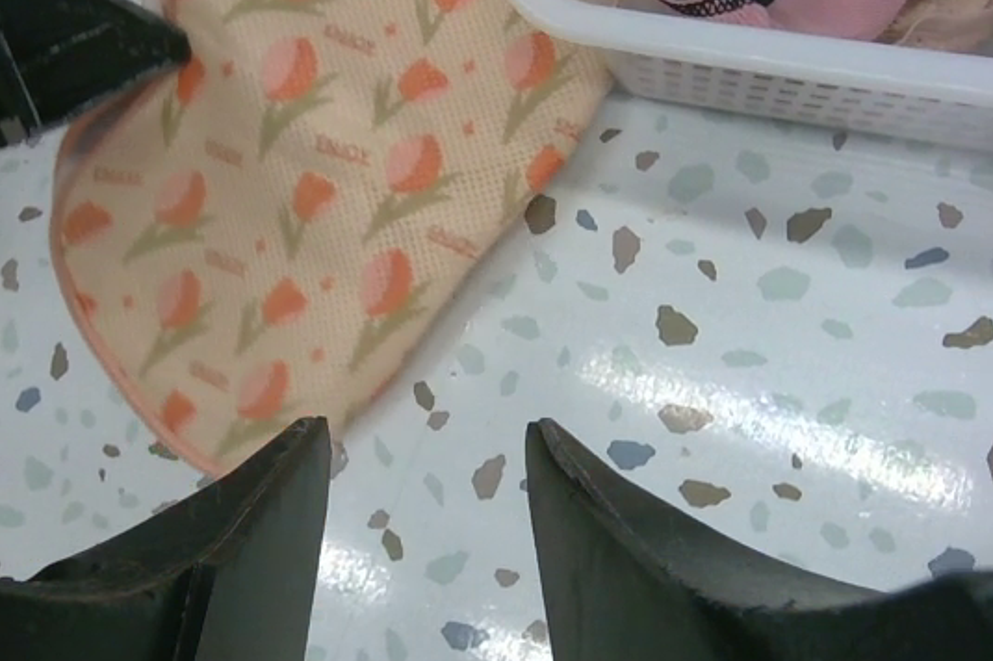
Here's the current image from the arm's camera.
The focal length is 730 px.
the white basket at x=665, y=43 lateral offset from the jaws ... right by 7 centimeters
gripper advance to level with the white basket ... 13 centimeters
